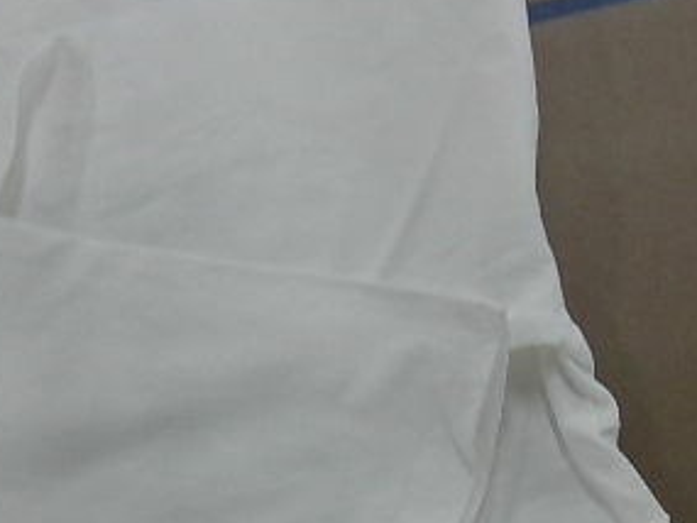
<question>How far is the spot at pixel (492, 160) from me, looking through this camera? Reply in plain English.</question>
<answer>The spot at pixel (492, 160) sits 0.468 m from the camera.</answer>
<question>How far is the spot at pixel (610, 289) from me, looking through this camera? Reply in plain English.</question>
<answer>The spot at pixel (610, 289) sits 0.448 m from the camera.</answer>
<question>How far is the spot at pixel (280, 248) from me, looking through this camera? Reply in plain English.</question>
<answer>The spot at pixel (280, 248) sits 0.475 m from the camera.</answer>
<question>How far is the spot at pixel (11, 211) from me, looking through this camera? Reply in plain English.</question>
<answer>The spot at pixel (11, 211) sits 0.500 m from the camera.</answer>
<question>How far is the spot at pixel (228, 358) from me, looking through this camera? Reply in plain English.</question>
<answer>The spot at pixel (228, 358) sits 0.462 m from the camera.</answer>
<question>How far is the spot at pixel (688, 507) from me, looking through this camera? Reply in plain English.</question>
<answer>The spot at pixel (688, 507) sits 0.412 m from the camera.</answer>
